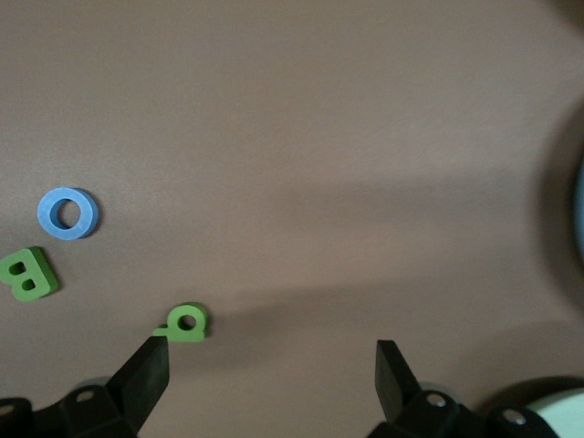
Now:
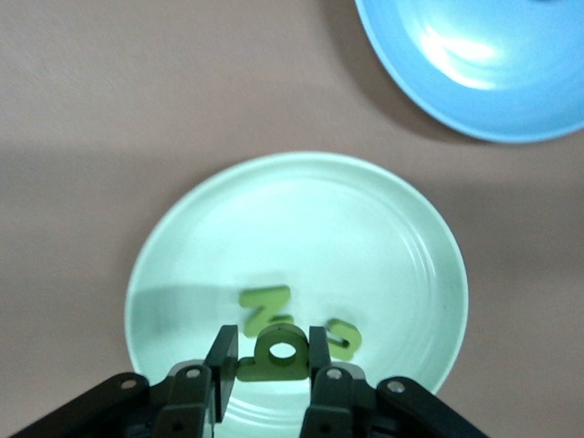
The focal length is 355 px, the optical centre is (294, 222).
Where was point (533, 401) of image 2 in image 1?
out of view
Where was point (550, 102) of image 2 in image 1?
out of view
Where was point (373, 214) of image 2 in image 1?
out of view
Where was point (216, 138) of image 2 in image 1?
[478, 374]
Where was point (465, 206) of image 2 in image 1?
out of view
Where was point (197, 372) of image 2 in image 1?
on the gripper
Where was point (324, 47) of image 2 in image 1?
[548, 292]
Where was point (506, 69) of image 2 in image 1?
out of view
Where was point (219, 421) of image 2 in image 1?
on the gripper
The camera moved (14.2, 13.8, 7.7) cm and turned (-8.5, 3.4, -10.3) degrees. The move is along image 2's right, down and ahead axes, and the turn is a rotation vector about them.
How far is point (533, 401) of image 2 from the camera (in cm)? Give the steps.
Match in image 1: out of view, so can't triangulate
Estimated depth ≈ 26.8 cm
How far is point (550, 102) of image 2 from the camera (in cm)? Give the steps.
Match in image 1: out of view, so can't triangulate
Estimated depth ≈ 19.9 cm
